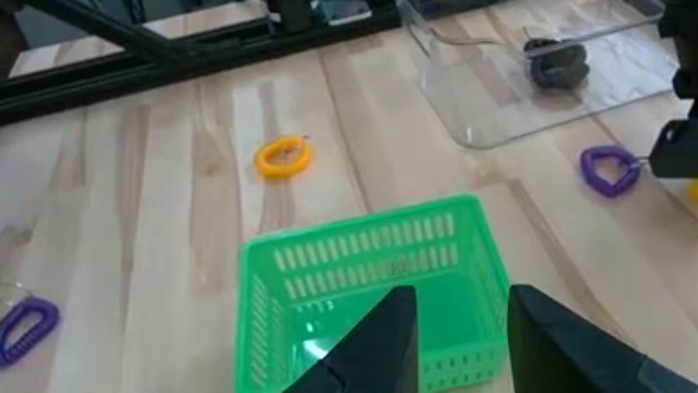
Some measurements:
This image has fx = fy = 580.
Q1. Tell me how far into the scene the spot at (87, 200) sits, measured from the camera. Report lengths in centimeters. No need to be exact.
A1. about 55 cm

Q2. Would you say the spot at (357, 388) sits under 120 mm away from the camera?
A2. yes

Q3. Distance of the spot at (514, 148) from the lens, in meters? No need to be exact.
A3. about 0.48 m

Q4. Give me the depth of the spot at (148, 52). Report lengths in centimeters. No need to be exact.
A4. about 67 cm

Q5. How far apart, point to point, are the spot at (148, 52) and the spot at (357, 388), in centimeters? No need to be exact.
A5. about 66 cm

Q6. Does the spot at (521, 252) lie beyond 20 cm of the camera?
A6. yes

